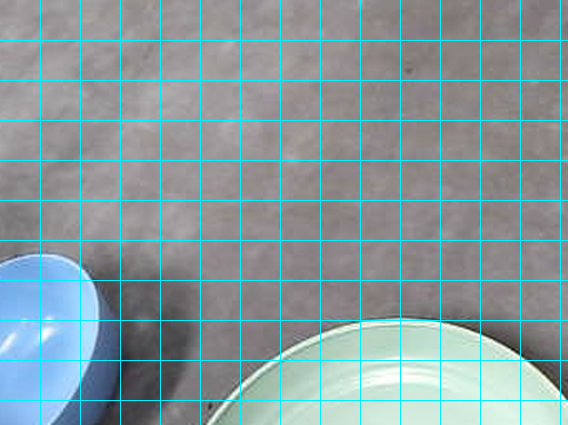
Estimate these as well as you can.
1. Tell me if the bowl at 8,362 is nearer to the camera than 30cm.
no
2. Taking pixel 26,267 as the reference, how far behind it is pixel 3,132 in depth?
~18.7cm
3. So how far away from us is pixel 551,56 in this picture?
~51.2cm
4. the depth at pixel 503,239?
~44.9cm
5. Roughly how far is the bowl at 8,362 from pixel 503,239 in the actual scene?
~31.2cm
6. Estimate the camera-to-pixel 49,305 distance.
~54.0cm
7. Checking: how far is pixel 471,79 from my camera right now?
~53.0cm
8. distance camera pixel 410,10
~59.3cm
